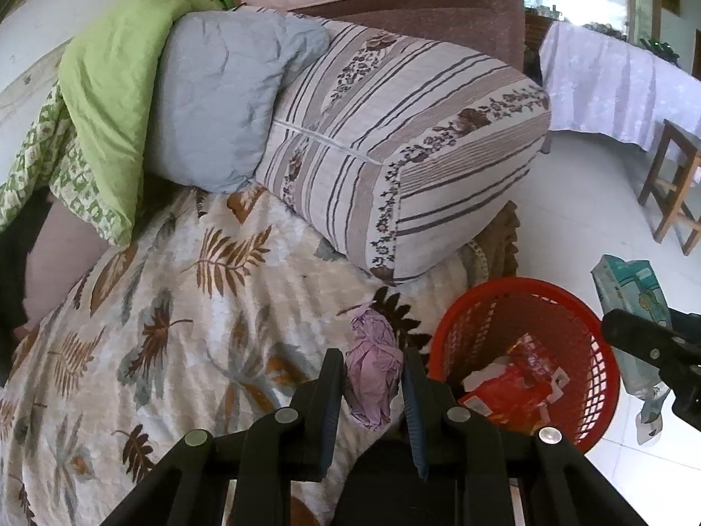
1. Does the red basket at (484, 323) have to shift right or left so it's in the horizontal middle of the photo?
left
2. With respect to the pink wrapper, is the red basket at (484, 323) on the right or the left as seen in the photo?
right
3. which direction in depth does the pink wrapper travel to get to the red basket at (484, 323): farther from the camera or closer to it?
farther
